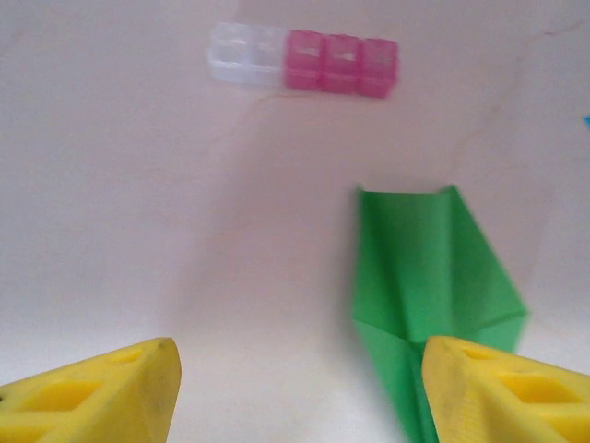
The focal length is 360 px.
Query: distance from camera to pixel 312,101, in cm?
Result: 28.8 cm
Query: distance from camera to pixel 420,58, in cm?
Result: 30.3 cm
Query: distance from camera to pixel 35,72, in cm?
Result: 28.7 cm
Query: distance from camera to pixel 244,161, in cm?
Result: 27.2 cm
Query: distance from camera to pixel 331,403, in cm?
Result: 22.8 cm
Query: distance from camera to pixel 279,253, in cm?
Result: 25.4 cm
